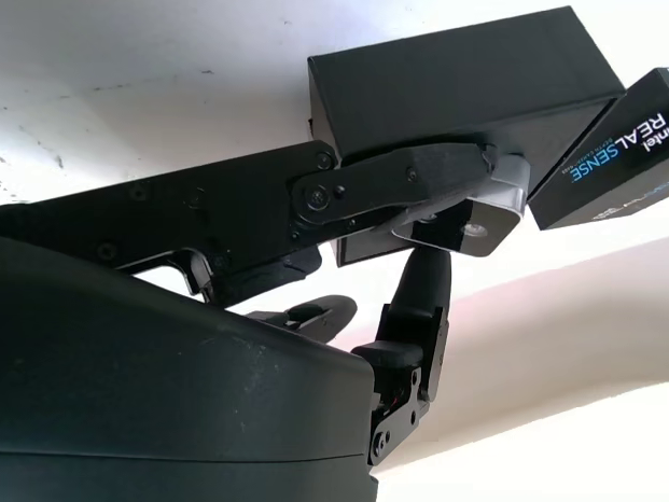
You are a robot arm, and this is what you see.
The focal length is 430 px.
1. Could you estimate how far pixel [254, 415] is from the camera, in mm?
66 mm or so.
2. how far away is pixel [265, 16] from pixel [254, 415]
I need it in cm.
About 9.4 cm.
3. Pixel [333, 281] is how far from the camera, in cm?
Roughly 38.9 cm from the viewpoint.
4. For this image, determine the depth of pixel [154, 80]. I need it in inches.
It's roughly 4.5 in from the lens.
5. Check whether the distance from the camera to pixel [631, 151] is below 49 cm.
yes
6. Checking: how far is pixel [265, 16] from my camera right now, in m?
Estimated at 0.106 m.
